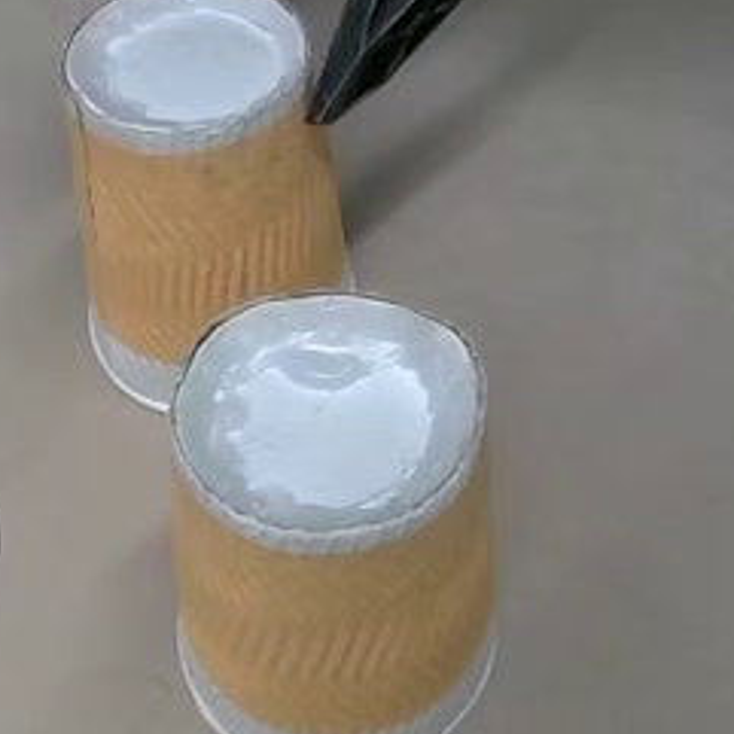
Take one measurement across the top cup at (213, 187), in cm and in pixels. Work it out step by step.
Physical size ≈ 5.7 cm
Edges: (84, 201), (332, 175)
Apparent size = √((332 − 84)² + (201 − 175)²) = 249 px
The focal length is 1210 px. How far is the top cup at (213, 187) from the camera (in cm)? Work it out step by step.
Depth = focal length × physical size ÷ apparent size = 1210 × 5.7 ÷ 249 = 27.7 cm
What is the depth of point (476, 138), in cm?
35.2
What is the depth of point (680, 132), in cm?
35.0
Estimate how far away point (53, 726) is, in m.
0.259
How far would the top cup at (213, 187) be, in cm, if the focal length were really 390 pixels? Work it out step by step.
Depth = focal length × physical size ÷ apparent size = 390 × 5.7 ÷ 249 = 8.9 cm
